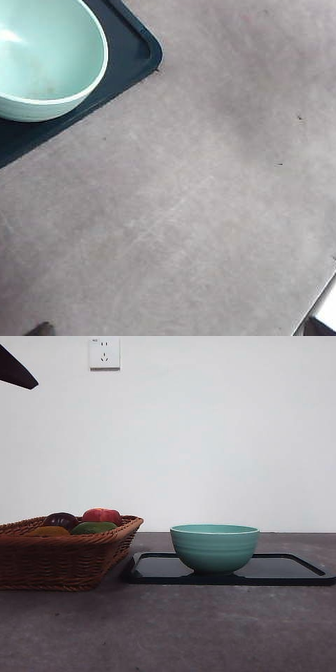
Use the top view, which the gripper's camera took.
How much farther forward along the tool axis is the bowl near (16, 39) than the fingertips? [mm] 312 millimetres.
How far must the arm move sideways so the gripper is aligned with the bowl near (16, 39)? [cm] 13.5 centimetres left.
